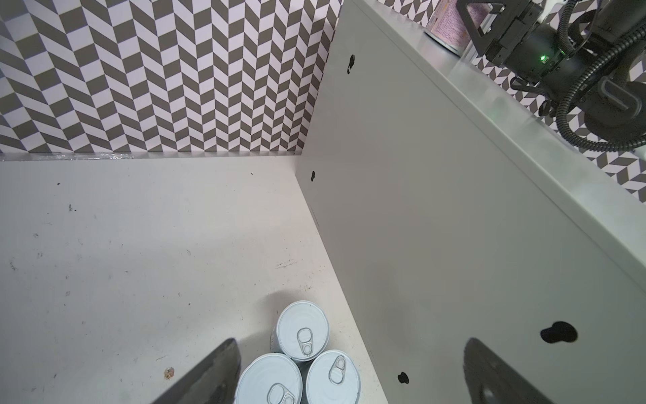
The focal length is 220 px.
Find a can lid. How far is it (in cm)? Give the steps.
Pixel: (333, 384)
Endpoints: (307, 376), (359, 376)
Size in the image = 359 - 307 = 52 px
Physical size ≈ 7.0 cm
Depth = focal length × physical size / size in the image = 220 × 7.0 / 52 = 29.6 cm
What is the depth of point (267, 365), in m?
0.270
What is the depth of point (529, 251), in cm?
18.1
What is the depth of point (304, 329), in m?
0.314
